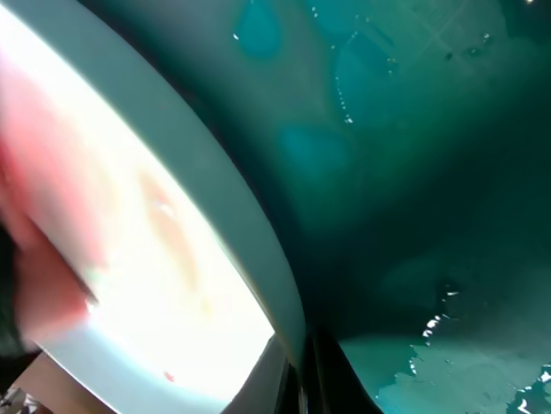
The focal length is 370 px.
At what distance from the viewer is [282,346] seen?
0.075 metres

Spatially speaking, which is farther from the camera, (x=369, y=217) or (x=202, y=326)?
(x=202, y=326)

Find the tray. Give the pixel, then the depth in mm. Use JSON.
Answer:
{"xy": [489, 173], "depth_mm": 56}

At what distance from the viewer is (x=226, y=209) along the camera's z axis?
77 mm

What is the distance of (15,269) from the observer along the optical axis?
152mm

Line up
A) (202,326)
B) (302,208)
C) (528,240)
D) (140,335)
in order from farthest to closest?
(140,335) → (202,326) → (302,208) → (528,240)

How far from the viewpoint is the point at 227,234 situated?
7.6 cm

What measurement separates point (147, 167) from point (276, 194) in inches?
1.45

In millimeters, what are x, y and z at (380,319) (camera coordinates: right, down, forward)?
(25, 27, 87)

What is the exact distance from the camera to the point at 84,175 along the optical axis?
0.117 metres

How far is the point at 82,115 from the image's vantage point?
0.332 ft

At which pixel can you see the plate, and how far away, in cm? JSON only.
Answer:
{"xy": [145, 230], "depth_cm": 11.7}

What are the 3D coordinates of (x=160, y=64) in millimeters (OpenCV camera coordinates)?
(-25, -31, 83)

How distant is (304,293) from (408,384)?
35mm

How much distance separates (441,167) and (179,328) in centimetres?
11.5

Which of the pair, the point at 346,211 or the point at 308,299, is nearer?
the point at 346,211

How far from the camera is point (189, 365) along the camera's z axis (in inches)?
6.03

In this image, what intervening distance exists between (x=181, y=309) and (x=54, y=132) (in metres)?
0.068

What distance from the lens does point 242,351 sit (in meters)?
0.122
